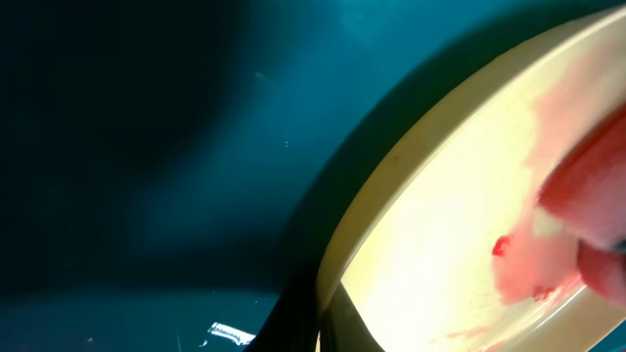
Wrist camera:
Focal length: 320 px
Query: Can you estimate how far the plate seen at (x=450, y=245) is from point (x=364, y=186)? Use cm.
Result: 4.6 cm.
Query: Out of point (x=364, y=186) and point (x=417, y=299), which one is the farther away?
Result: Point (x=417, y=299).
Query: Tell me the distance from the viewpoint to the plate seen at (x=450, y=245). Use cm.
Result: 10.9 cm.
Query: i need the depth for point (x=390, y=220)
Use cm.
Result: 9.3 cm.
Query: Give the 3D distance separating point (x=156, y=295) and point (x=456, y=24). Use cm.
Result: 9.9 cm.
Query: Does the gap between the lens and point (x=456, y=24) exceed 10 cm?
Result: Nope.
